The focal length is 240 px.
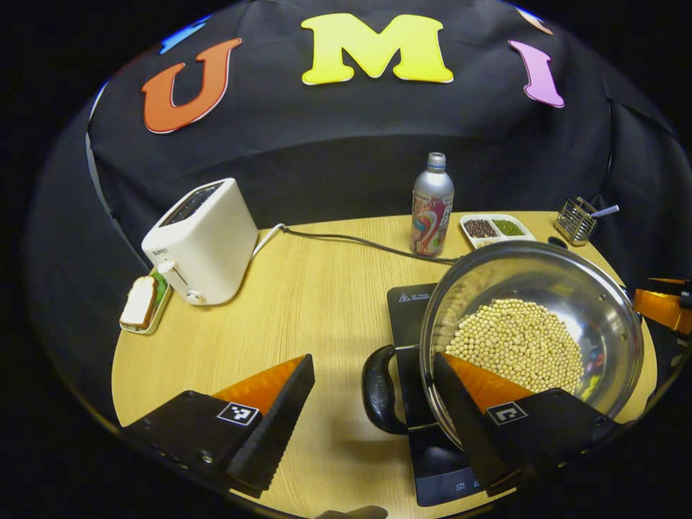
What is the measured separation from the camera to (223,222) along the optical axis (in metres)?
0.340

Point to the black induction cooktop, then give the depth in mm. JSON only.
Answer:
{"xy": [412, 306], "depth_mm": 237}

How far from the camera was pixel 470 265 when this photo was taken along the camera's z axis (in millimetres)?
191

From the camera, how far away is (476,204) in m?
0.586

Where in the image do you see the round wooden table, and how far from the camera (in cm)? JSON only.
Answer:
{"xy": [279, 324], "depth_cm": 31.0}

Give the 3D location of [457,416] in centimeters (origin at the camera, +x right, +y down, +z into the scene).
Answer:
(5.2, 9.0, 8.0)

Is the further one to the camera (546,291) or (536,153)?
(536,153)

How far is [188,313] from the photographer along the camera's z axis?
337mm

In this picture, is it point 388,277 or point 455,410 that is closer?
point 455,410

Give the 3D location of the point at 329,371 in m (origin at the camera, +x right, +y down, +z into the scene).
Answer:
(-0.024, 0.152, 0.248)

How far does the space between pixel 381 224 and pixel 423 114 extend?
1.050 ft

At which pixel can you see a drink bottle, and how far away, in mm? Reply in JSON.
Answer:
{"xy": [432, 216], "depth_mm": 307}

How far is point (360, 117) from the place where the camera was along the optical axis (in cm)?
42.1

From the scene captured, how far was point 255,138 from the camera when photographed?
433mm

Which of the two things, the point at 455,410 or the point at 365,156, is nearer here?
the point at 455,410

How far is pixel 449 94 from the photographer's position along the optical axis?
0.365m

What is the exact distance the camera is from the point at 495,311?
204 millimetres

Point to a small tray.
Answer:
[153,323]

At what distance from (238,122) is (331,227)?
0.362 meters

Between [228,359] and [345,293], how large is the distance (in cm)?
20.9

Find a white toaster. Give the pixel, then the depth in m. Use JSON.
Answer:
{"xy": [204, 241], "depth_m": 0.284}

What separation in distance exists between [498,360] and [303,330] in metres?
0.242

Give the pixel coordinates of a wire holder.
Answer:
(577, 219)
